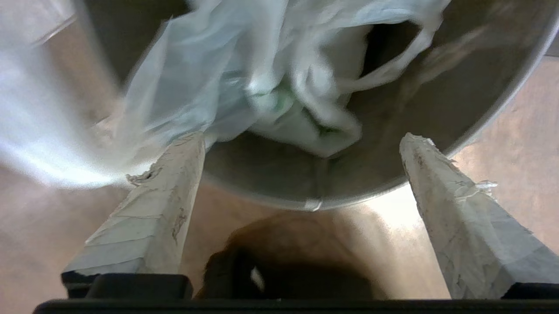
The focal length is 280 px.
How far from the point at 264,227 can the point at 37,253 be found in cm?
51.0

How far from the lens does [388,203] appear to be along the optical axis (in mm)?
514

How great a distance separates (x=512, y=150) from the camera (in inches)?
17.84

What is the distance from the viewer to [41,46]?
42.7cm

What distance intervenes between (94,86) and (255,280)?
0.425 m

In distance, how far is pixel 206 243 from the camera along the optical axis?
1.903ft

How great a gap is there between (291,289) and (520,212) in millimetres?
438

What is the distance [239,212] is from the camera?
1.773 feet

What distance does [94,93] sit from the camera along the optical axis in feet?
1.488

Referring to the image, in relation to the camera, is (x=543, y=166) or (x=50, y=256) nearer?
(x=543, y=166)

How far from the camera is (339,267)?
58.0cm

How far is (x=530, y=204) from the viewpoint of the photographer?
0.495 m

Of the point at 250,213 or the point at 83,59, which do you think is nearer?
the point at 83,59

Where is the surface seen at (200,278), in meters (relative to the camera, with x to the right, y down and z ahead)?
(-0.179, 0.264, 0.621)

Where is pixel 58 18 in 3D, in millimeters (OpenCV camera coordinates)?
(-326, -206, 409)

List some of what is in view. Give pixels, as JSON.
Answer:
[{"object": "trash bag", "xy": [262, 87]}]

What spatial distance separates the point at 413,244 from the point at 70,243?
715mm
